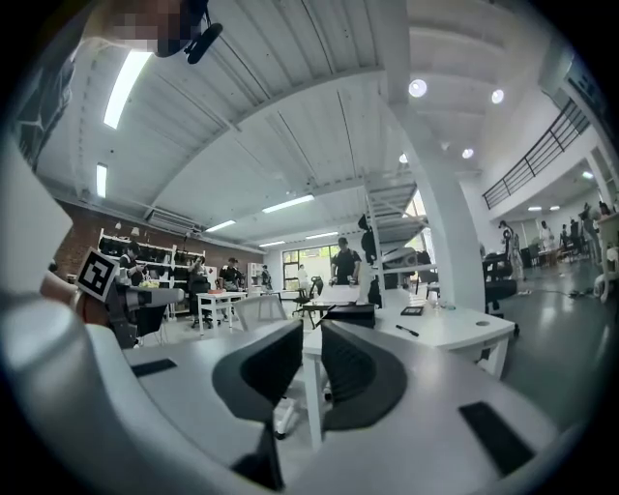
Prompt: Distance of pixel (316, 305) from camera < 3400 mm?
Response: Yes.

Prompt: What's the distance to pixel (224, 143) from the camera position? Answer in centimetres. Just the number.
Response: 168.1

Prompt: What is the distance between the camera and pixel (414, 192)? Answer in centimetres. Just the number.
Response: 146.3

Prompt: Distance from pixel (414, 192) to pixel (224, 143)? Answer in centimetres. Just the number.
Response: 266.6

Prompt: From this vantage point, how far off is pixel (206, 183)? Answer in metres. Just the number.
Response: 2.430

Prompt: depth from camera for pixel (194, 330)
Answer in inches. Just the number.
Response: 91.2

